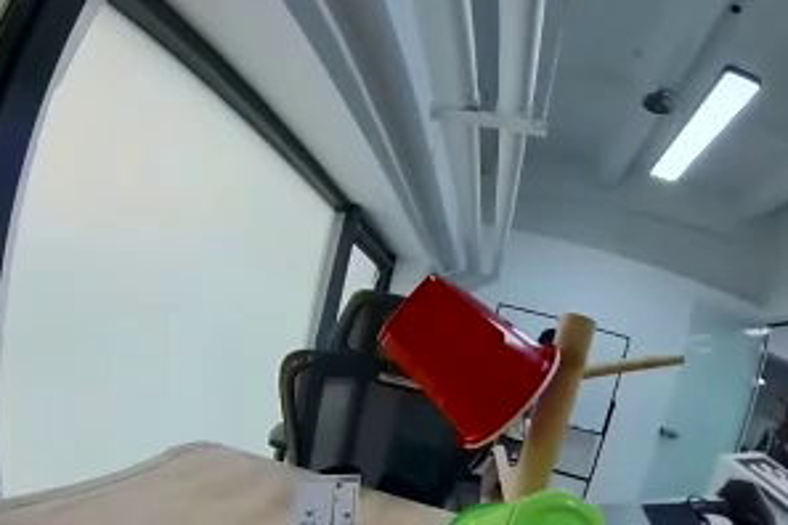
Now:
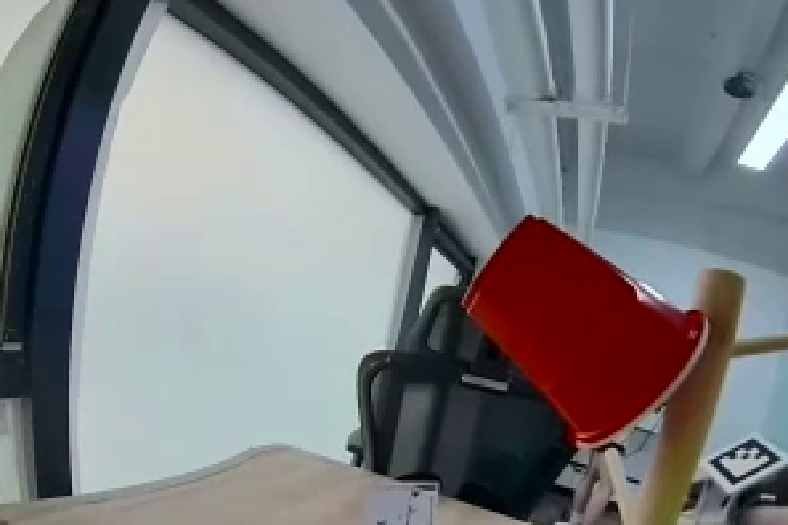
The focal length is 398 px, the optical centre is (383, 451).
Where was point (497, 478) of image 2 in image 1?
[415, 468]
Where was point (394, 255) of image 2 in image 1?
[316, 252]
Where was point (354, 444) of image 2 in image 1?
[276, 439]
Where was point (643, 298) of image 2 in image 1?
[510, 340]
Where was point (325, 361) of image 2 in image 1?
[245, 357]
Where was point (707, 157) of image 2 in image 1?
[622, 167]
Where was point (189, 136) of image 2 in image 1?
[117, 129]
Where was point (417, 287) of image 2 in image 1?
[338, 282]
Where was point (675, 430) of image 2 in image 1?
[537, 433]
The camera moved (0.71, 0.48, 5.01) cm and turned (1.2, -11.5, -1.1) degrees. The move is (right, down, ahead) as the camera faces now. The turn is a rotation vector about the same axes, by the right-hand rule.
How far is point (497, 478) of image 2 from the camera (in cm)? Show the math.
In image 1: (415, 468)
Lens distortion: small
With the camera's turn undone = (415, 468) rotated by (-1.2, 11.5, 1.1) degrees = (498, 479)
Disparity in x = 498 - 497 = 1 px, too small to triangulate
Estimated depth ≈ 92.4 cm
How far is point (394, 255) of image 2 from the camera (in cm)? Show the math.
In image 1: (316, 252)
Lens distortion: too large to triangulate
Estimated depth ≈ 183.1 cm
